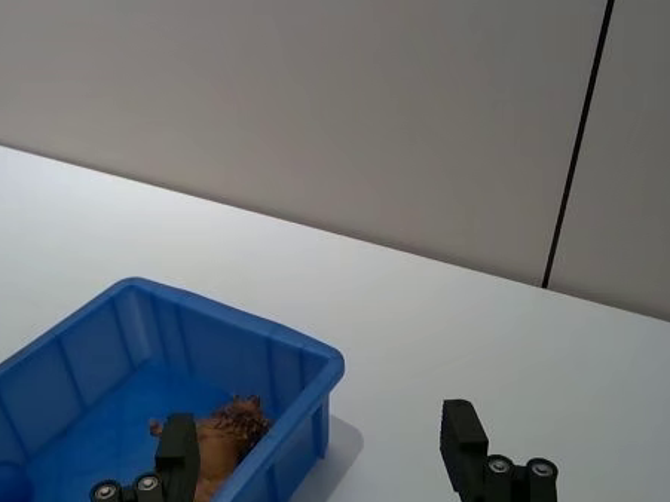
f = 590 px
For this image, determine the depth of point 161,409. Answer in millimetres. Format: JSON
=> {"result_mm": 392}
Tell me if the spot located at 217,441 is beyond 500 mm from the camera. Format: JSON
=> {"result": false}
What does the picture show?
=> A gripper's two black fingers are over a white surface, with a blue plastic bin holding a brown figure with a textured, mane-like part.
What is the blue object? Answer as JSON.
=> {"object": "plastic bin"}
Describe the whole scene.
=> A blue open-topped plastic bin sits on a white surface at the lower left, with a brown figure inside it. Two black gripper fingers with metal screws reach in from the bottom edge. Behind the surface is a plain greyish-beige wall or panel with a thin dark line running down its right side.
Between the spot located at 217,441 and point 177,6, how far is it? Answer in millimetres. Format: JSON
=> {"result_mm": 427}
